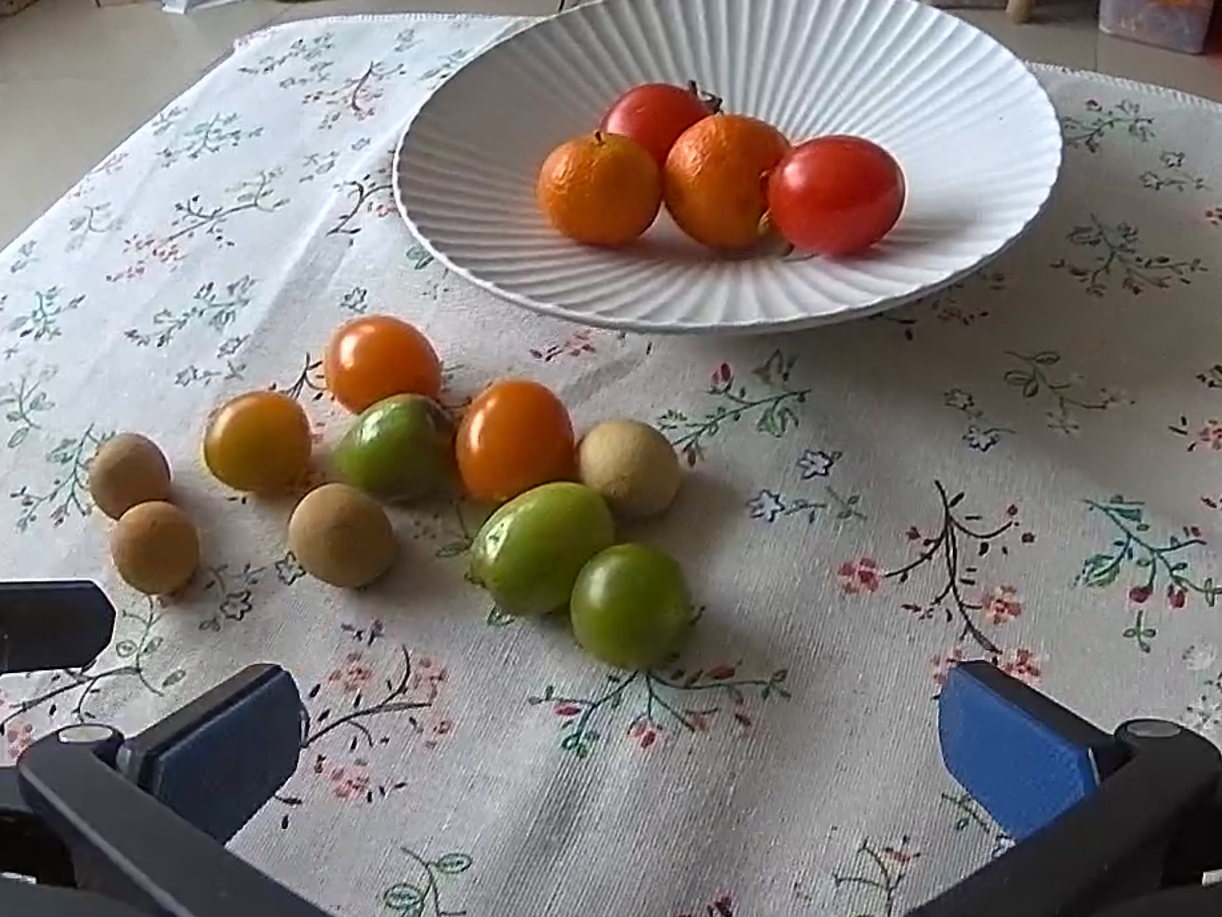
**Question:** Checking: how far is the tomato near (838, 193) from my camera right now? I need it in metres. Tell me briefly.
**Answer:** The depth of the tomato near (838, 193) is 0.253 metres.

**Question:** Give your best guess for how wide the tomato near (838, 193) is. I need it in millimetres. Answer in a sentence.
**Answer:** The width across the tomato near (838, 193) works out to 37 millimetres.

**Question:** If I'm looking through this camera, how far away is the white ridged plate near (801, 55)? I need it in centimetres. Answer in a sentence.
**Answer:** The white ridged plate near (801, 55) appears at a camera distance of 34.5 centimetres.

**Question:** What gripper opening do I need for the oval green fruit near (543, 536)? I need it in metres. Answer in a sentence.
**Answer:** The width across the oval green fruit near (543, 536) works out to 0.024 metres.

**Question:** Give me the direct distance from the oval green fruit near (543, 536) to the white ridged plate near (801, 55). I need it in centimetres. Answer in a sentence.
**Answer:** A string stretched from the oval green fruit near (543, 536) to the white ridged plate near (801, 55) would measure 22.2 centimetres.

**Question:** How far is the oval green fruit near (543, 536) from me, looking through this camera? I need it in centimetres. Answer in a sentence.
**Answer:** The oval green fruit near (543, 536) has a depth from the camera of 22.1 centimetres.

